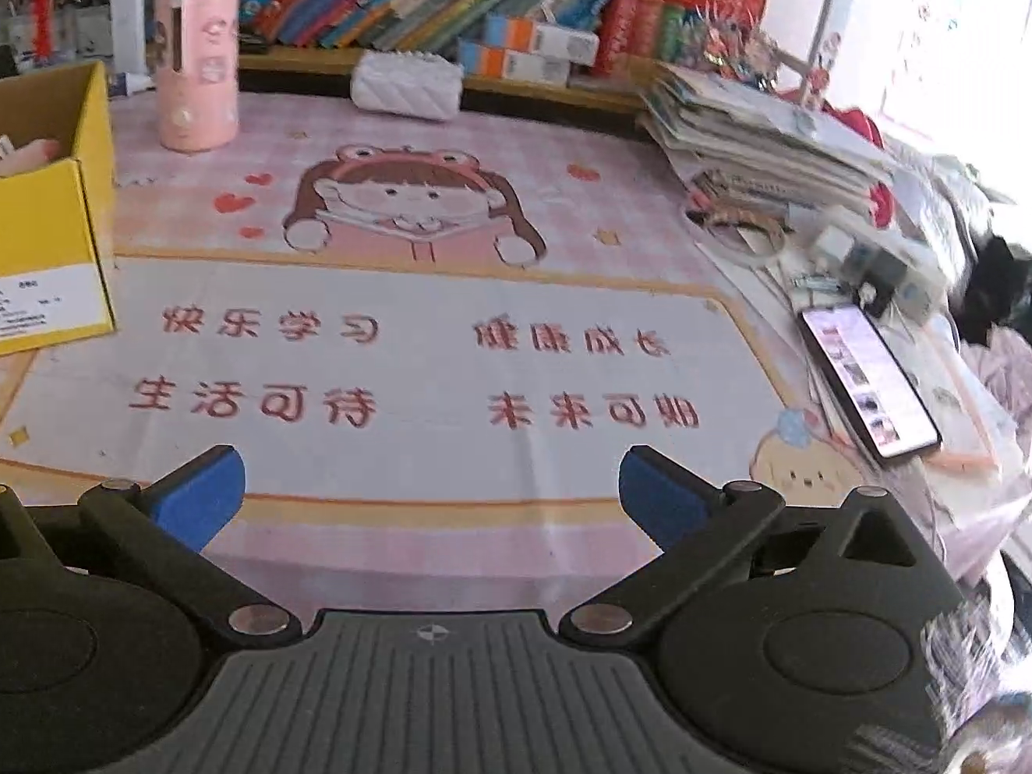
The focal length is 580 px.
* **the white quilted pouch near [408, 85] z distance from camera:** 60 centimetres.
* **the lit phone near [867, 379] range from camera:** 35 centimetres.
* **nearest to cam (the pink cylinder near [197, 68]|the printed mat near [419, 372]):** The printed mat.
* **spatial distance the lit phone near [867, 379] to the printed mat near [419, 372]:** 34 centimetres.
